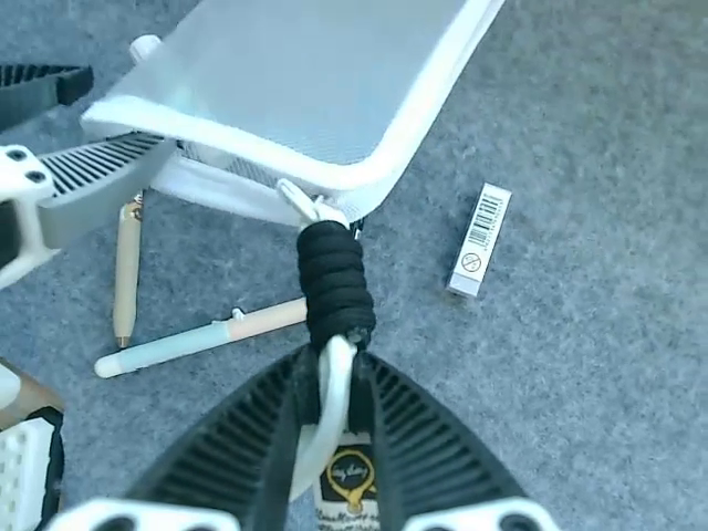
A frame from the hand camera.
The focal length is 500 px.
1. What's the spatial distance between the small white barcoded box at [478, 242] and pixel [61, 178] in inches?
7.4 inches
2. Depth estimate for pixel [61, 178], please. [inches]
6.5 inches
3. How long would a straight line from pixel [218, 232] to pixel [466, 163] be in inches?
5.7 inches
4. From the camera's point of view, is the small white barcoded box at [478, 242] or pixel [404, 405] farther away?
The small white barcoded box at [478, 242]
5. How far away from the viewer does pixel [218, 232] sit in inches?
11.0 inches
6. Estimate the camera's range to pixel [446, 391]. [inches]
10.6 inches
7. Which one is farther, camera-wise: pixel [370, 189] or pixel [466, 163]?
Pixel [466, 163]
